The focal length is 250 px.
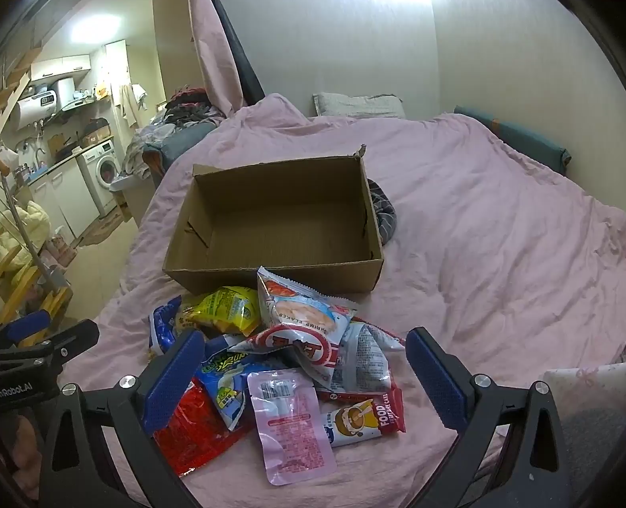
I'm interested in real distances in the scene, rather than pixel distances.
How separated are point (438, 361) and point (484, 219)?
19.22 inches

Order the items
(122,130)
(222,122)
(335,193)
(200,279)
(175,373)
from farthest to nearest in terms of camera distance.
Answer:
(122,130)
(222,122)
(335,193)
(200,279)
(175,373)

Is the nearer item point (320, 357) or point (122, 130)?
point (320, 357)

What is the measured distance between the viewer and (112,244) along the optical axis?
1466mm

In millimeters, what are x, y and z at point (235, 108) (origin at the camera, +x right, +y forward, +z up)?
(-383, 1033, 733)

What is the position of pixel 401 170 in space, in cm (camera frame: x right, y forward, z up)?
(24.5, 62.3, 23.1)

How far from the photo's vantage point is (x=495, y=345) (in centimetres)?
22.8

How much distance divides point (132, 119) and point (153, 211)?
9.208 ft

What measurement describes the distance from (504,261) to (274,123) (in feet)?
3.345

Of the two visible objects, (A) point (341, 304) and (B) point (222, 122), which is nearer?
(A) point (341, 304)

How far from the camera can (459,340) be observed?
0.811 feet

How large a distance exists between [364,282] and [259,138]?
0.825 m

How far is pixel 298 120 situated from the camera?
102.5cm

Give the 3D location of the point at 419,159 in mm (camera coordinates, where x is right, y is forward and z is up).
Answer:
(344, 695, 303)

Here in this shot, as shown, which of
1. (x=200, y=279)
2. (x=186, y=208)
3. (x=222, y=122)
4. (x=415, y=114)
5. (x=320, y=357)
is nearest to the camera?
(x=320, y=357)

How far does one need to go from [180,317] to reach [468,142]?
113.7 centimetres

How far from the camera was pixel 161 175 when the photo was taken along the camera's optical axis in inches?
21.92

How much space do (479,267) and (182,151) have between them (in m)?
0.779

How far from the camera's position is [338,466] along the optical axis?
5.93 inches

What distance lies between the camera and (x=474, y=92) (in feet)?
3.464

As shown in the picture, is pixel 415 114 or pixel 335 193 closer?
pixel 335 193

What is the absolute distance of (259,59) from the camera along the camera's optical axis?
4.133 ft

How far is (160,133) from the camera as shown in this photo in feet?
2.529
